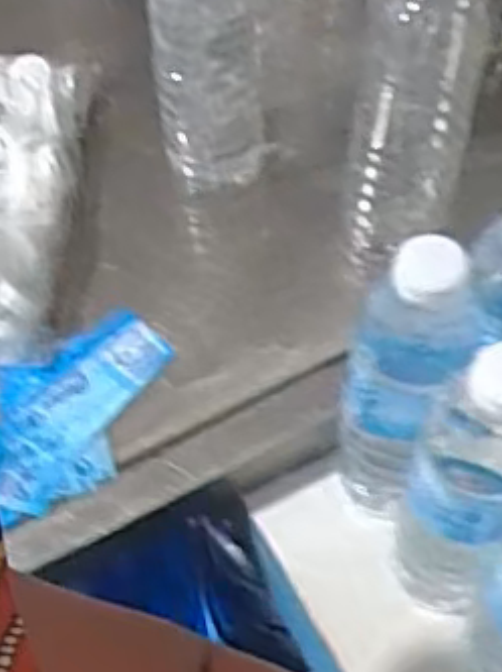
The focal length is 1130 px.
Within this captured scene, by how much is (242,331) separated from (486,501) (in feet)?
0.739

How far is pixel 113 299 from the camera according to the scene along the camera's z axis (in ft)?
2.303

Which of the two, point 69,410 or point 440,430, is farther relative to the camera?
point 69,410

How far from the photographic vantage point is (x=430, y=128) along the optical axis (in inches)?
26.72

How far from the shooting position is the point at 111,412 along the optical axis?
0.648 meters

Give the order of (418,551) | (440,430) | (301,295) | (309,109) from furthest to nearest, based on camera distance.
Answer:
(309,109)
(301,295)
(418,551)
(440,430)

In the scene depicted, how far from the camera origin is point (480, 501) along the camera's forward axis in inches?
20.19

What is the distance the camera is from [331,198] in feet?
2.350

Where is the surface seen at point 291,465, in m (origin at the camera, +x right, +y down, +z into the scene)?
(0.024, 0.076, 0.664)

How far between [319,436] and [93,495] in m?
0.135

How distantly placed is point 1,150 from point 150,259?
0.386 feet

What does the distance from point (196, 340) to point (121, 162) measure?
142mm

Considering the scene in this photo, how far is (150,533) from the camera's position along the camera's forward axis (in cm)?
61.3

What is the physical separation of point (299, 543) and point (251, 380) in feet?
0.326

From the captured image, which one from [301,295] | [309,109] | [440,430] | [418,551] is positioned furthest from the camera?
[309,109]

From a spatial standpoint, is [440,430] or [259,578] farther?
[259,578]

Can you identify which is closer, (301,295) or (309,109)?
(301,295)

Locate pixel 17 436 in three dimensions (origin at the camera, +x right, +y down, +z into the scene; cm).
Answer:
(-13.5, 5.8, 64.6)

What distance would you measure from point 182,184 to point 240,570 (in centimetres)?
24.9

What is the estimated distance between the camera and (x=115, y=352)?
66.9 centimetres

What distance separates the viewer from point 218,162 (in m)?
0.713

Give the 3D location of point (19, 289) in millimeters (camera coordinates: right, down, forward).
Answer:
(-138, -27, 672)

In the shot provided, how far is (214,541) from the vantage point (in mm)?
632
